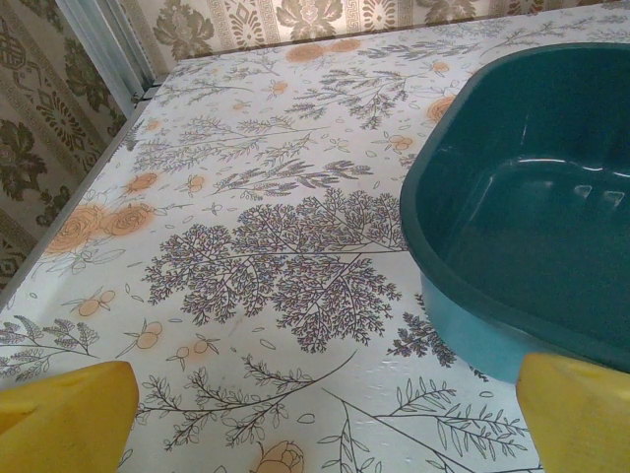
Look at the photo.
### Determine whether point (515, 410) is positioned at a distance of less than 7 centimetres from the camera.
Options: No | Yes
No

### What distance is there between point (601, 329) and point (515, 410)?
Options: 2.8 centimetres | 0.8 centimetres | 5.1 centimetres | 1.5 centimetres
5.1 centimetres

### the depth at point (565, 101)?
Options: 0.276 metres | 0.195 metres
0.195 metres

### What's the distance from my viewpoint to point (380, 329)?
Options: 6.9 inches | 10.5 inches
6.9 inches

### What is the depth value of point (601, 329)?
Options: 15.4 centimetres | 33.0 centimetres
15.4 centimetres

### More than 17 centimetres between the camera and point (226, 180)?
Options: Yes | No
Yes

